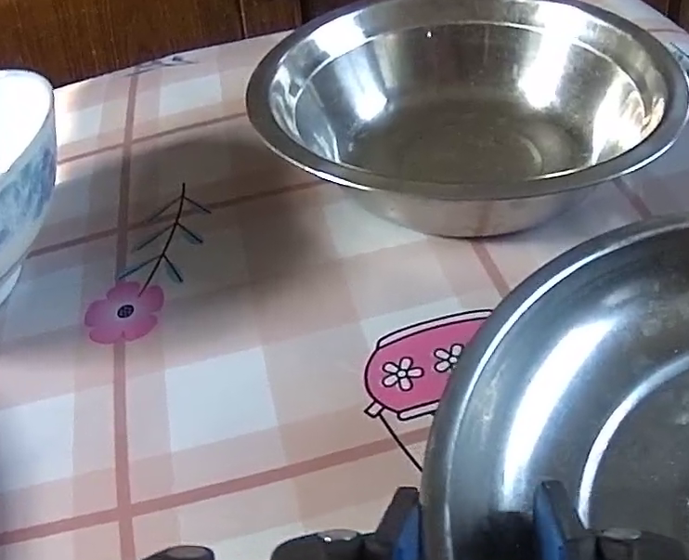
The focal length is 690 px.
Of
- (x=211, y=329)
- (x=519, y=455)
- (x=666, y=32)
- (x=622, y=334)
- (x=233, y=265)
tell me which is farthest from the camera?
(x=666, y=32)

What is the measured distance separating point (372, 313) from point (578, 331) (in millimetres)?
73

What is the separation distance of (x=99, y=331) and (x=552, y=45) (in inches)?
8.66

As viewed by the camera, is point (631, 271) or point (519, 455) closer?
point (519, 455)

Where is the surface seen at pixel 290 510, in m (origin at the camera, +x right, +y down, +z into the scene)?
(-0.016, 0.061, 0.178)

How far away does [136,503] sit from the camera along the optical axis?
185 millimetres

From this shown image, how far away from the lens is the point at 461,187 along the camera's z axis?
0.219 m

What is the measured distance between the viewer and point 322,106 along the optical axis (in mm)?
282

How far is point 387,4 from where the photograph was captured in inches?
11.87

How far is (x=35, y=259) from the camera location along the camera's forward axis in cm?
27.5

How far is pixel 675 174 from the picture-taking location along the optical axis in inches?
10.19

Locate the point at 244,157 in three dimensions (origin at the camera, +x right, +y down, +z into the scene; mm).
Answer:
(-46, -55, 307)

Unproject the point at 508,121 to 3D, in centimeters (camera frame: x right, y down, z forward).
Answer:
(6.9, -7.0, 28.8)

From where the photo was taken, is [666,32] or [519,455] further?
[666,32]

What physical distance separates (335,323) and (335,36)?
138 mm

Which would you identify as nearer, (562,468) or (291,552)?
(291,552)

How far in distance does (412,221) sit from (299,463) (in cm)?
9.7

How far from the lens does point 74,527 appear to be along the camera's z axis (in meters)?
0.180

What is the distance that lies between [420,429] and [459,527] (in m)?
0.055

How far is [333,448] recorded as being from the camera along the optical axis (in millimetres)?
191

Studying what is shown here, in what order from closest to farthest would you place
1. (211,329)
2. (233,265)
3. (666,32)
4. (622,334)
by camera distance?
1. (622,334)
2. (211,329)
3. (233,265)
4. (666,32)

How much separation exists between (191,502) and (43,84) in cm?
17.0

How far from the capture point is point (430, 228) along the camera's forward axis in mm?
246
